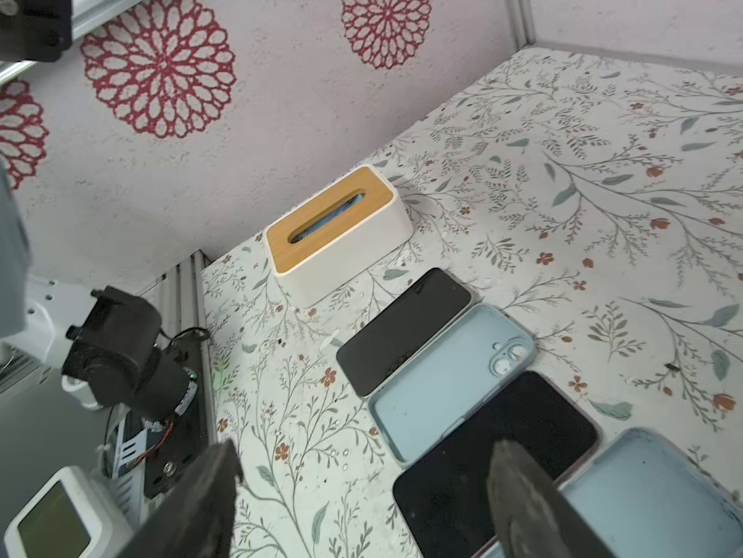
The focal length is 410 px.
How far is the light blue phone case near <668, 523> from the end effector fingertips? Round it. Answer in a sentence.
Answer:
The gap between the jaw tips and the light blue phone case near <668, 523> is about 26 cm.
Gripper needs to go left or right to reach the pale blue-grey phone case near <471, 360>? Answer in a sentence.
Answer:
Aligning the TCP with the pale blue-grey phone case near <471, 360> requires a shift to the right.
Would the pale blue-grey phone case near <471, 360> remain out ahead of the end effector after it moves 30 cm forward? (Y/N)
Answer:
N
